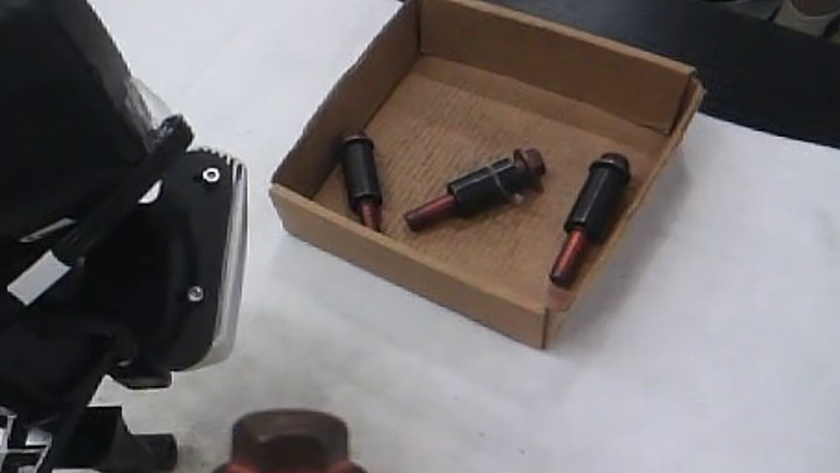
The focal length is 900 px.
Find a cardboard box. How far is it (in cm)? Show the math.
Position in the image: (621, 89)
Opposite edges: (414, 292), (542, 21)
Size in the image = √((542 - 414)² + (292 - 21)²) = 300 px
Physical size ≈ 15.7 cm
Depth = focal length × physical size / size in the image = 900 × 15.7 / 300 = 47.1 cm
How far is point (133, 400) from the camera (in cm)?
45.2
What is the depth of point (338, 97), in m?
0.48
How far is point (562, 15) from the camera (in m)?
0.52
